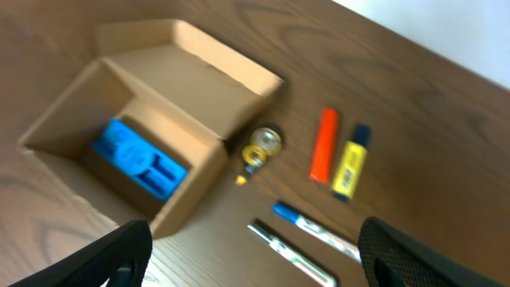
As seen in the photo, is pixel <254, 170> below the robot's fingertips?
No
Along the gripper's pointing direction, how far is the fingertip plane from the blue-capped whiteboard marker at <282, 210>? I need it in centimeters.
21.3 centimeters
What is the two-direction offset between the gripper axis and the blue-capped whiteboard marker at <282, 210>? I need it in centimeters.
3.9 centimeters right / 16.0 centimeters down
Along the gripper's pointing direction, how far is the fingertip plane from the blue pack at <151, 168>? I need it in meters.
0.240 meters
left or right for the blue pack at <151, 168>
Left
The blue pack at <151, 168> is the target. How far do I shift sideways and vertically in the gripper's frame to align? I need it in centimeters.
14.2 centimeters left / 11.2 centimeters down
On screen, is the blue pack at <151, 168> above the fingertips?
Yes
